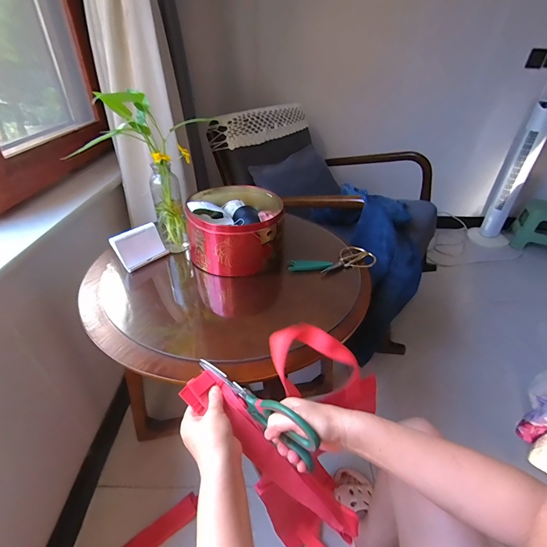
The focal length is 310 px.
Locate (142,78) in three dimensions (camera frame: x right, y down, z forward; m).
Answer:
(-0.326, -0.487, 0.766)

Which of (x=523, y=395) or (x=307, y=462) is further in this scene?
(x=523, y=395)

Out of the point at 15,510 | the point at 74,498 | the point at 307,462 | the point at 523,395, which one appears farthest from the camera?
the point at 523,395

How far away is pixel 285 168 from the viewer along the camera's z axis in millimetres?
1305

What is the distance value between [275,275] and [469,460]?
48.2cm

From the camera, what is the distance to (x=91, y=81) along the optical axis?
942 mm

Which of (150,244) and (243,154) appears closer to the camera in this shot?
(150,244)

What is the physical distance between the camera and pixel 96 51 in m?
0.760

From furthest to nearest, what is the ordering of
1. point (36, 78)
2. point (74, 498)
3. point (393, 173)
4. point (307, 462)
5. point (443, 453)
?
1. point (36, 78)
2. point (393, 173)
3. point (74, 498)
4. point (307, 462)
5. point (443, 453)

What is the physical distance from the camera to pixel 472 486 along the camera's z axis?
29.9 cm

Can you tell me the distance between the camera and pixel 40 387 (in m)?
0.661

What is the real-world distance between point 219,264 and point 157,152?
0.794ft

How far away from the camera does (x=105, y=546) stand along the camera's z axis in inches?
29.43

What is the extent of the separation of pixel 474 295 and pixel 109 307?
64.63 inches

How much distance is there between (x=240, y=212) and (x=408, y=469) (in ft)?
1.786

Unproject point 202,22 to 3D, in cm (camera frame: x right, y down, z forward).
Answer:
(-39.9, -140.5, 171.7)

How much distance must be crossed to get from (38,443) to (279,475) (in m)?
0.603

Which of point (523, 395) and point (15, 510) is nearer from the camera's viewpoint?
point (15, 510)

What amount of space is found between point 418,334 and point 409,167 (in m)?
0.745

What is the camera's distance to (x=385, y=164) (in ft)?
4.842

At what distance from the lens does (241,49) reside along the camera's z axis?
1724mm

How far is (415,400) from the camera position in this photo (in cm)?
116.6

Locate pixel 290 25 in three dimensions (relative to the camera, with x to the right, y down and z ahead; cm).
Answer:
(8.6, -129.2, 159.6)
